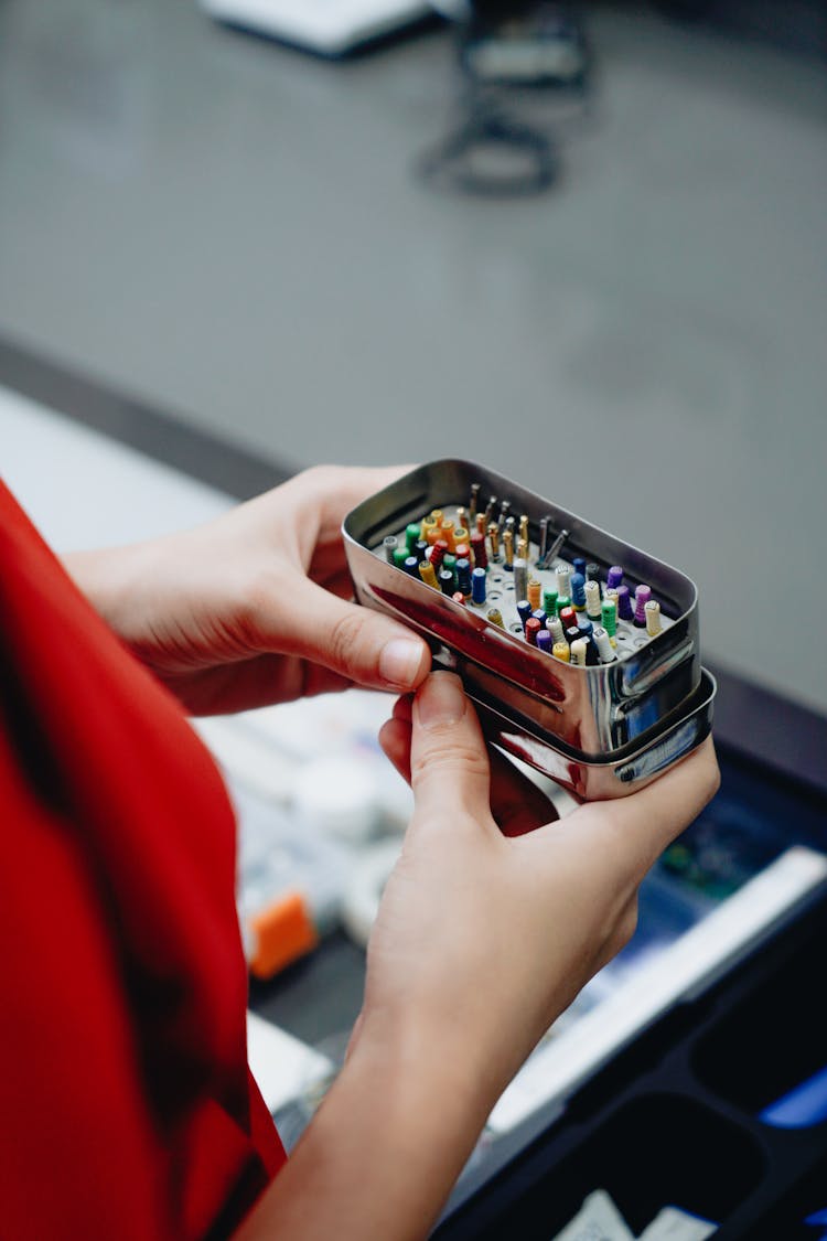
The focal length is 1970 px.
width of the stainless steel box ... 5.5 cm
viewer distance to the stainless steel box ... 47.4 cm
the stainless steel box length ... 10.0 cm
